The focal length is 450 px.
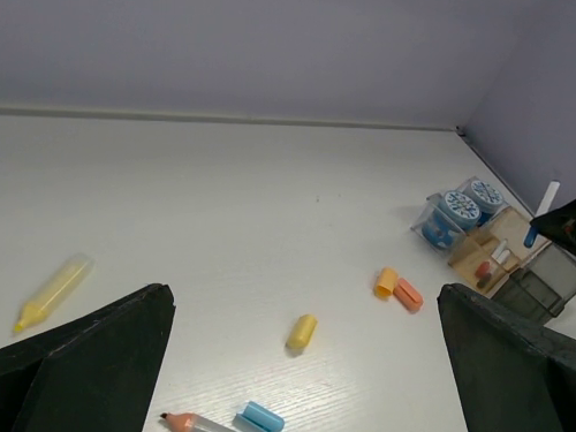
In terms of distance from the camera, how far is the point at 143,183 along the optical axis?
60.9 centimetres

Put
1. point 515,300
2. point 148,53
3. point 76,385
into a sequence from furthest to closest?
point 148,53
point 515,300
point 76,385

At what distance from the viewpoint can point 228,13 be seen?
2.243ft

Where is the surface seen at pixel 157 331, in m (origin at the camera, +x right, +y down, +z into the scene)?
(-0.040, 0.035, 0.139)

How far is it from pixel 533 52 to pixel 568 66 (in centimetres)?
8.6

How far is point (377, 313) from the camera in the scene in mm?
558

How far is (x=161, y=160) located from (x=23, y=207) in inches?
7.33

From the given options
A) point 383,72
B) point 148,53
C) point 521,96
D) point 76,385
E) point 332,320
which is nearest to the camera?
point 76,385

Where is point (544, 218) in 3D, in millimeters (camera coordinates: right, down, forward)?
(335, 2, 563)

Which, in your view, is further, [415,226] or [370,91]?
[370,91]

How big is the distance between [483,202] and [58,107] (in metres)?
0.660

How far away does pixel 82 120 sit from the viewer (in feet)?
2.182

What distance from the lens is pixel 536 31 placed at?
88.2 centimetres

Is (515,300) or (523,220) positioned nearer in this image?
(515,300)

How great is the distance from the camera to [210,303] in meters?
0.503

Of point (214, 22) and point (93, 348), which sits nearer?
point (93, 348)

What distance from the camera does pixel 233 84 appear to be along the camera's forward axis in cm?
77.2

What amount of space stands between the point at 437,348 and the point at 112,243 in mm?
409

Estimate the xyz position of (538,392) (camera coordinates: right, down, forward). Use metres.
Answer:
(0.046, 0.033, 0.078)

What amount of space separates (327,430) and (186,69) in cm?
56.3

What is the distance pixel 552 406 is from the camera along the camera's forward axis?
0.239 ft

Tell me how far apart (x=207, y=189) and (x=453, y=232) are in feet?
1.186

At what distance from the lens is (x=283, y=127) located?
2.646 feet
